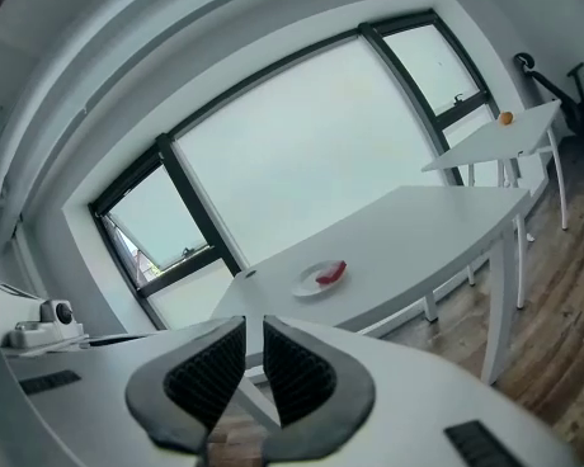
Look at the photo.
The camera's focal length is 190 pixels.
1. closer to camera: the point at (155, 67) or the point at (329, 276)?
A: the point at (155, 67)
B: the point at (329, 276)
B
2. closer to camera: the point at (316, 105) or the plate at (310, 283)?
A: the plate at (310, 283)
B: the point at (316, 105)
A
3. closer to camera: the point at (221, 213) or the point at (144, 50)?
A: the point at (144, 50)
B: the point at (221, 213)
A
4. closer to camera: the point at (302, 99) or the meat at (333, 272)?
A: the meat at (333, 272)
B: the point at (302, 99)
A
5. Along the viewing direction, how far away is the point at (301, 293)?
A: 469mm
B: 233mm
A
6. In the actual world, the meat at (333, 272) is how far from the plate at (310, 283)?
A: 153mm
B: 17mm
C: 73mm
D: 35mm
C
